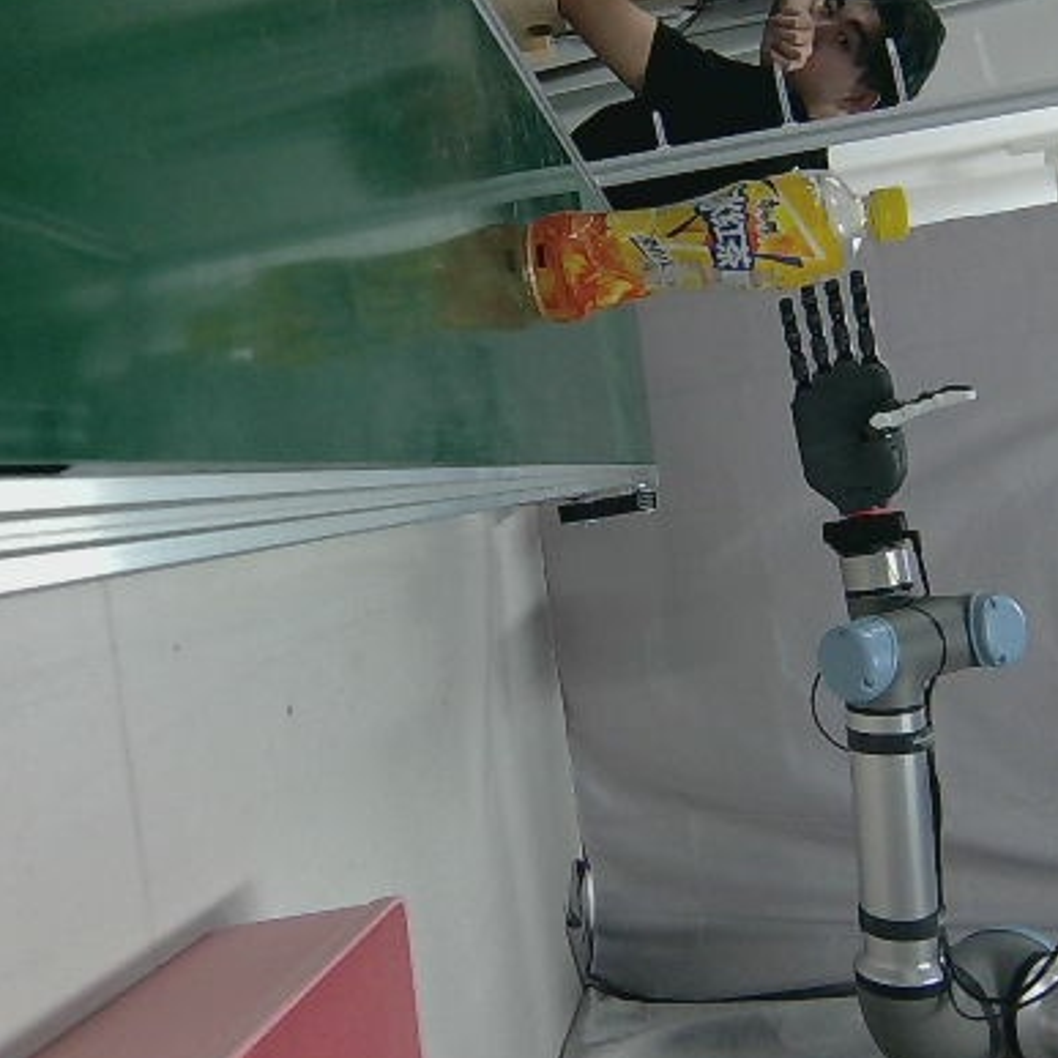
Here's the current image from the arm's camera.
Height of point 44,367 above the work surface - 0.0 in
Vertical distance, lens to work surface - 4.5 in
